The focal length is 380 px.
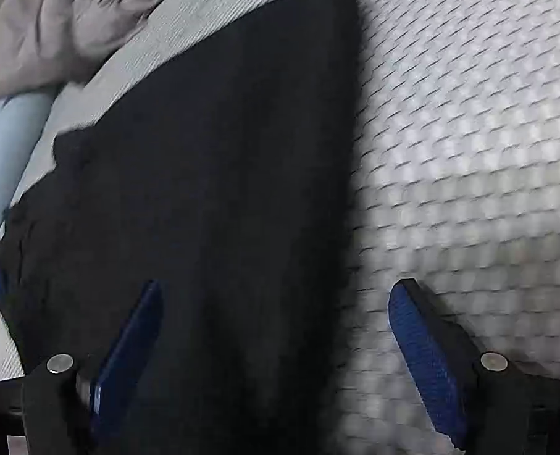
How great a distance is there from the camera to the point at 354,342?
124 millimetres

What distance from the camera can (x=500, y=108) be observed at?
0.367ft

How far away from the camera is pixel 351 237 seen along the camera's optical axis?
0.139 metres

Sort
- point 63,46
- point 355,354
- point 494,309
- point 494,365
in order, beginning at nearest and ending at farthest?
point 494,365
point 494,309
point 355,354
point 63,46

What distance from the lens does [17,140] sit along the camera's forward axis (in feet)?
2.423

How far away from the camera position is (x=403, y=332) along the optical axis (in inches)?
3.96

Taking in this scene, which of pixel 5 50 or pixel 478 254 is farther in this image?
pixel 5 50

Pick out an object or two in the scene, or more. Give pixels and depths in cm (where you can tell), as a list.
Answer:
- mattress [536, 75]: 10.4 cm
- pants [228, 198]
- light-blue roll [2, 161]: 72.1 cm

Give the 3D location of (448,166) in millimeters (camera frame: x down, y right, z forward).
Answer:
(-20, 58, 120)

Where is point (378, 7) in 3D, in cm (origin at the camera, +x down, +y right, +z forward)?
(-11.4, 5.3, 17.0)

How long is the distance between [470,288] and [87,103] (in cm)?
59.4

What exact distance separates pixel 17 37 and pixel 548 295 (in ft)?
3.407

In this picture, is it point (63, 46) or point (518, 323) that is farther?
point (63, 46)

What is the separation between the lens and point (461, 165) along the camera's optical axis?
0.385 ft

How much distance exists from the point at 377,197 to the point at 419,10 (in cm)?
9.7

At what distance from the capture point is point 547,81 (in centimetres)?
10.1

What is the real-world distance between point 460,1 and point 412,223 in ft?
0.351

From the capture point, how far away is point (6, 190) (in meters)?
0.725
